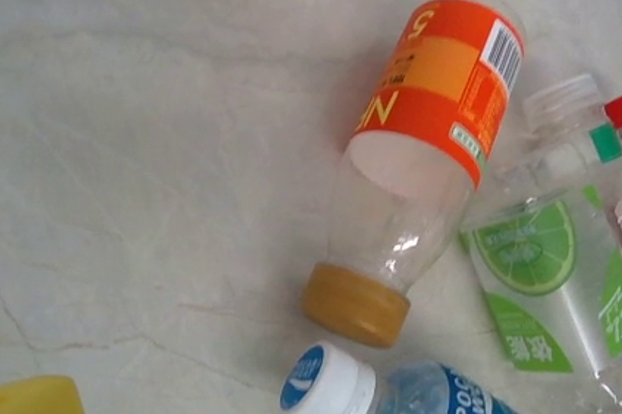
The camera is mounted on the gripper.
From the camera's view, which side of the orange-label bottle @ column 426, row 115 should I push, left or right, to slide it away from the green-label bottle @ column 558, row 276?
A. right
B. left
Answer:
A
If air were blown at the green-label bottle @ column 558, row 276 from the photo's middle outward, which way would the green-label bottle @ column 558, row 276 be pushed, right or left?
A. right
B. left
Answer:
A
